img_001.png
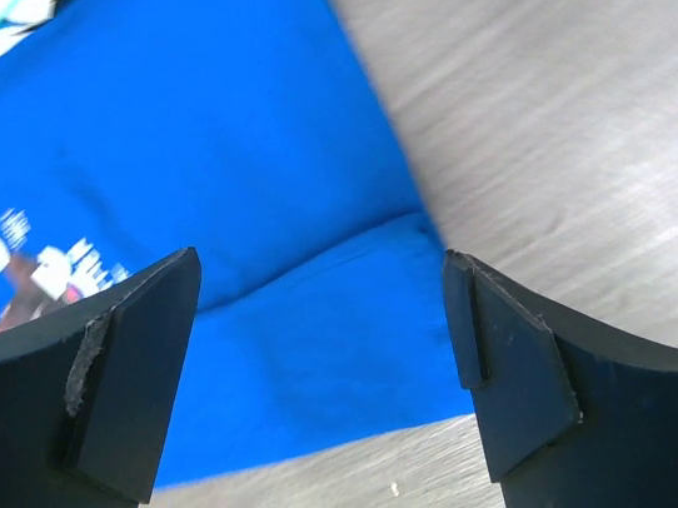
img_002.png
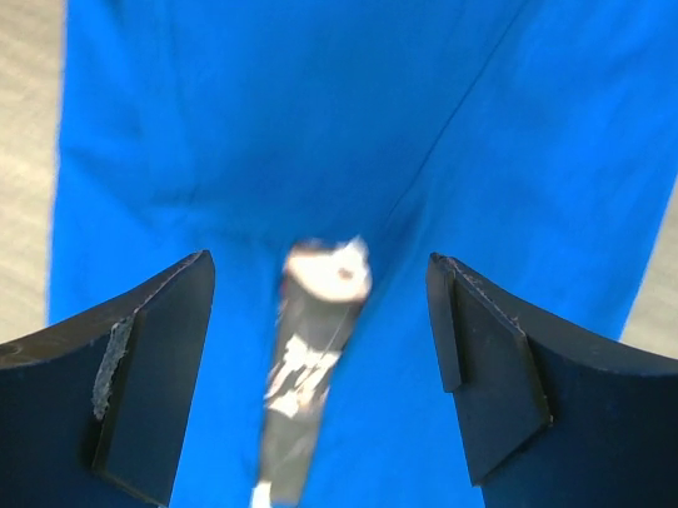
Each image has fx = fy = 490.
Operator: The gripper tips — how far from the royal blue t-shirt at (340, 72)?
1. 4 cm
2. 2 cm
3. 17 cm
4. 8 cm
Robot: 4
